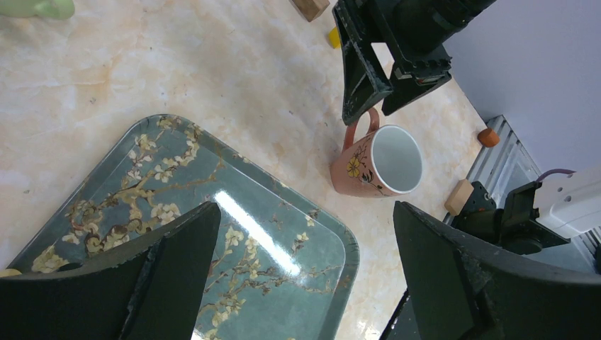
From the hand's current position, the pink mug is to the right.
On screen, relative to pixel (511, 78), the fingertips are lower.
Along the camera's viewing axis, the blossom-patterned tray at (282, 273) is 0.356m out.
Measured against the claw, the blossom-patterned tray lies left.
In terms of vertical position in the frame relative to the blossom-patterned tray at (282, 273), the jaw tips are further up.
